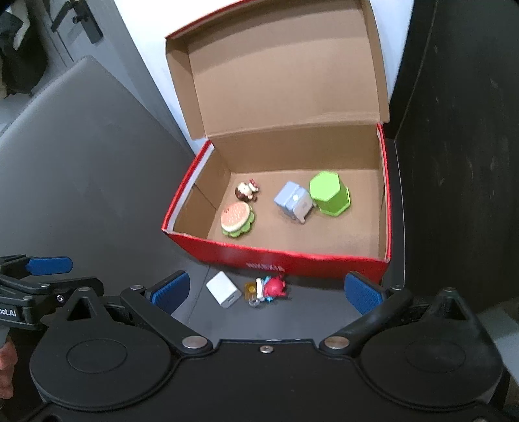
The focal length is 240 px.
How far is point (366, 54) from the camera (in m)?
0.265
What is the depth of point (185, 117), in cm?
40.2
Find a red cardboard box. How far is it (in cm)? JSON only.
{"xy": [283, 84], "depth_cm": 33.6}
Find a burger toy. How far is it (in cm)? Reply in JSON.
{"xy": [236, 218], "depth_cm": 40.6}
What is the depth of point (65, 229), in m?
0.255
